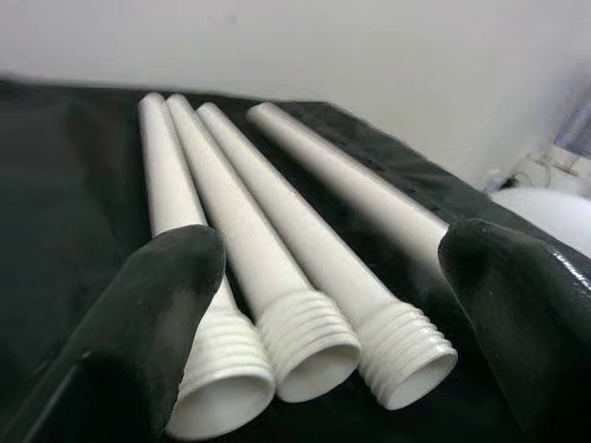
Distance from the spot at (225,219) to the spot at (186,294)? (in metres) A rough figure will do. Close to 0.18 metres.
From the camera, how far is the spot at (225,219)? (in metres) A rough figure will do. 0.25 metres from the camera.
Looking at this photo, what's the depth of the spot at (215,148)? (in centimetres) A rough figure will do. 34 centimetres from the camera.
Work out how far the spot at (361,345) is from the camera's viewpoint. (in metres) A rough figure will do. Roughly 0.18 metres.
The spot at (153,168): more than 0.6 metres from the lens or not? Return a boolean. false
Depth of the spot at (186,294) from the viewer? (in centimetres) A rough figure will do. Depth: 7 centimetres.
